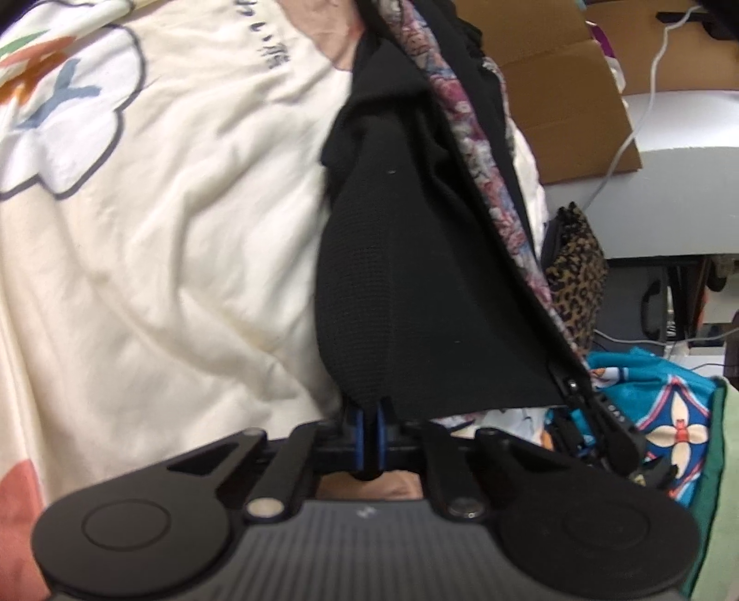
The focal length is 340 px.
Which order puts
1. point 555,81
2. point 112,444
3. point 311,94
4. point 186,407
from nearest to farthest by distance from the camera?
point 112,444
point 186,407
point 311,94
point 555,81

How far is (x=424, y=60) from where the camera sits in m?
0.185

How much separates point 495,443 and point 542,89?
587mm

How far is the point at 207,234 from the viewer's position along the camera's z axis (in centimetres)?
15.3

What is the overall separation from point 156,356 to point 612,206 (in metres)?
0.714

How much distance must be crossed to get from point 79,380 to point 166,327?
0.049 meters

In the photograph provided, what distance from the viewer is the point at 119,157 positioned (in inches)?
4.68

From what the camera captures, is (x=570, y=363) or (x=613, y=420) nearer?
(x=613, y=420)

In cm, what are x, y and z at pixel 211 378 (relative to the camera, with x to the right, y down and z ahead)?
(-7.5, 2.6, 15.3)

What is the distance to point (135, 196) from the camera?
12.7cm

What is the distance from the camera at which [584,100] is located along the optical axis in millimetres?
375

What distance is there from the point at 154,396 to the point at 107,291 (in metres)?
0.051

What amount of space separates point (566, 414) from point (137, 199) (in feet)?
1.418

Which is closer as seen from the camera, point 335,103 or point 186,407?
point 186,407

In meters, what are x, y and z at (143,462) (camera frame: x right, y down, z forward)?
(-0.096, 0.059, 0.116)

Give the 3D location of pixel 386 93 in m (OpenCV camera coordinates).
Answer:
(0.013, -0.150, 0.184)

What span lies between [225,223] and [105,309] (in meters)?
0.075

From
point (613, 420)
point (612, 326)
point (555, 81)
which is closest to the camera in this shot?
point (613, 420)

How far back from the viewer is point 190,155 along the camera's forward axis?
14.6 cm

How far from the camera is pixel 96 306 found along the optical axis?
110 mm

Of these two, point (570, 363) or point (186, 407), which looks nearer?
point (186, 407)

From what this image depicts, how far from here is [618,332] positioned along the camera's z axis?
81.6cm

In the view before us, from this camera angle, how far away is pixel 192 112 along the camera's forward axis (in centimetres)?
14.4
